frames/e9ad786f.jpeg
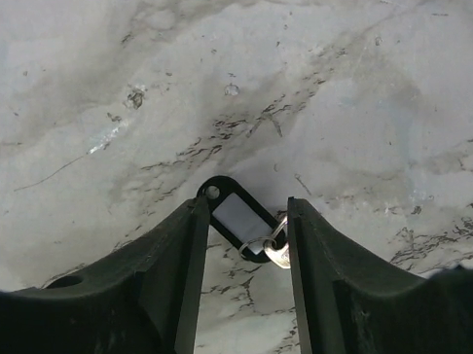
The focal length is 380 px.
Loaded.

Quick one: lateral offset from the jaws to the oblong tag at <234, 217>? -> Left: 0.6 cm.
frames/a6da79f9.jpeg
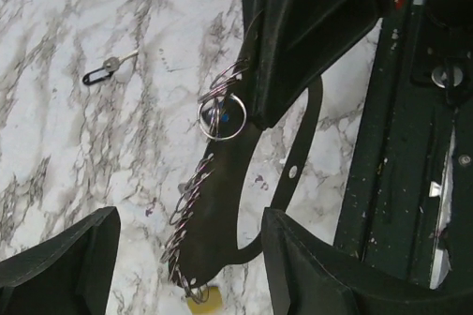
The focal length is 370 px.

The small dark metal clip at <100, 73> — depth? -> 51.9 cm.
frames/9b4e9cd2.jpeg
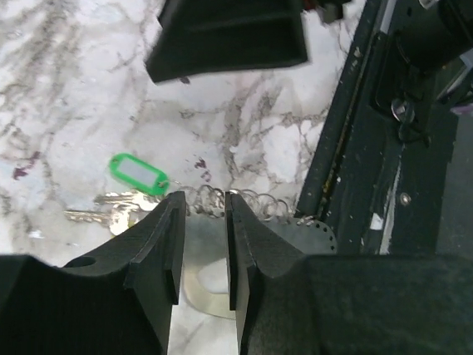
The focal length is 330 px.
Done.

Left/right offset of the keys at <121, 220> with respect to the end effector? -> Left: 6.8 cm.
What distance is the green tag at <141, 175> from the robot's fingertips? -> 12.3 cm.
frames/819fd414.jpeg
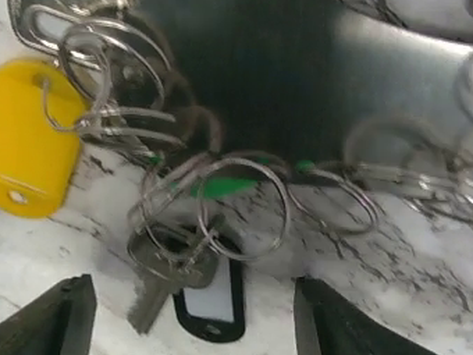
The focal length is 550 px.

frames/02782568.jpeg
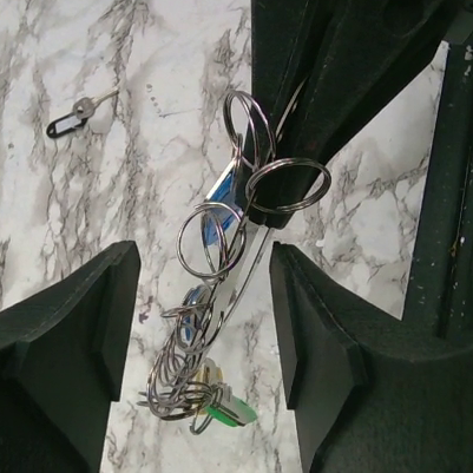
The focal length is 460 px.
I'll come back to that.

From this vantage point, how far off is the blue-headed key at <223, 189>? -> 14.4 cm.
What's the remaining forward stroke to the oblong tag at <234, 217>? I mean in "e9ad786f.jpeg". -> 1.1 cm.
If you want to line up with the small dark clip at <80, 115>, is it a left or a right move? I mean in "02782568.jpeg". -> Left.
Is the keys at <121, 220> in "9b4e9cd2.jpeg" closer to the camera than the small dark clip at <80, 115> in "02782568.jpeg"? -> Yes.
